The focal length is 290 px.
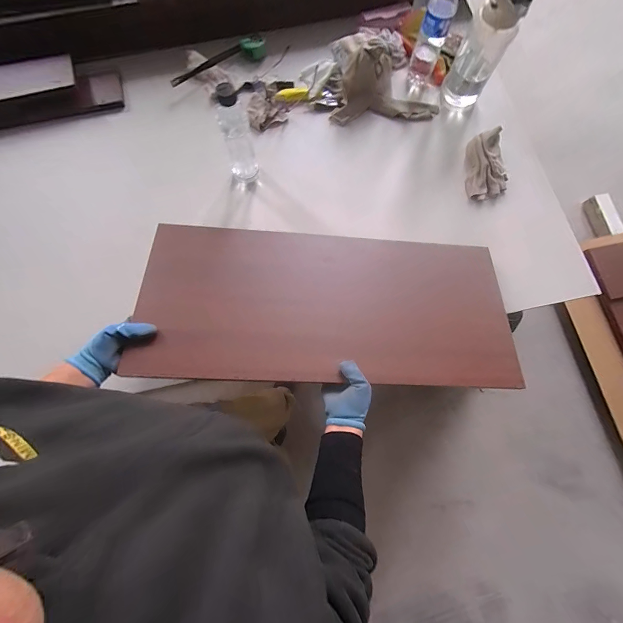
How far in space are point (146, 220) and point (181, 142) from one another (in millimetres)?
349

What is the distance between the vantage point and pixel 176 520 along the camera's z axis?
21.2 centimetres

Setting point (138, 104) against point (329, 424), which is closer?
point (329, 424)

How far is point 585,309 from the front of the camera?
1455mm

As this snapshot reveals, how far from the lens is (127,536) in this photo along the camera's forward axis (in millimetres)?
189

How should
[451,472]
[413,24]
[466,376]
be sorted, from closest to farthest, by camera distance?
[466,376] → [413,24] → [451,472]

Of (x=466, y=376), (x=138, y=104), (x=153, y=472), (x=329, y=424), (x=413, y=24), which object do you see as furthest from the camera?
(x=413, y=24)

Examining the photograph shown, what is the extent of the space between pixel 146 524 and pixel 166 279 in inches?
17.96

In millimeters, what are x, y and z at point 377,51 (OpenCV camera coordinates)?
(168, -661, 740)

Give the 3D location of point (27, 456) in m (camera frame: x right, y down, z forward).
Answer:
(-0.203, 0.104, 0.208)

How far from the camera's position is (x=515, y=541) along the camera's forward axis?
3.975ft

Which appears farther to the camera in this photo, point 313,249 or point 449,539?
point 449,539

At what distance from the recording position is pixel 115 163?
0.897 metres

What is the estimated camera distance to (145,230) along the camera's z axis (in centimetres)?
108.3

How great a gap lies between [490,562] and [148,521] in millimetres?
1610

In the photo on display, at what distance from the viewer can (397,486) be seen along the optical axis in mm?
1507

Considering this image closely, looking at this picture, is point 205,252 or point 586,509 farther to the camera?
point 586,509

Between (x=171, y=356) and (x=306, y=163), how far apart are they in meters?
0.603

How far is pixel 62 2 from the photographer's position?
0.715 metres

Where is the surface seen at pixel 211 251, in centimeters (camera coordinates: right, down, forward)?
(-20.3, -12.3, 59.1)

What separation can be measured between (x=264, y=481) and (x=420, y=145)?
35.22 inches

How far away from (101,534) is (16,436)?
10.1 cm

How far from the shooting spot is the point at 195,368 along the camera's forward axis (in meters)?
0.514
